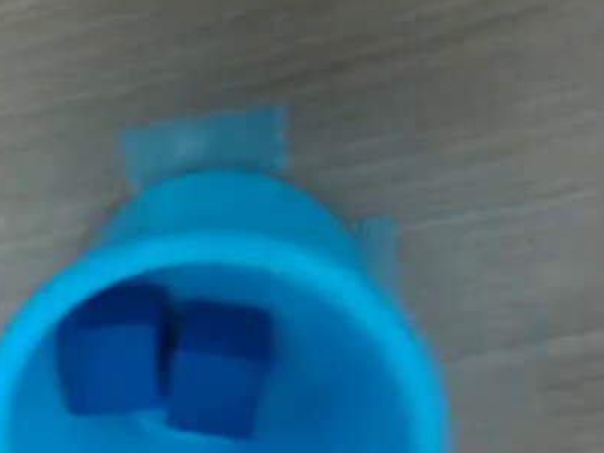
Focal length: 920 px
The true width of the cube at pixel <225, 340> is 2.4 cm.
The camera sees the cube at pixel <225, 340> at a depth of 24.0 cm.
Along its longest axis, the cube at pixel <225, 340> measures 3.5 cm.
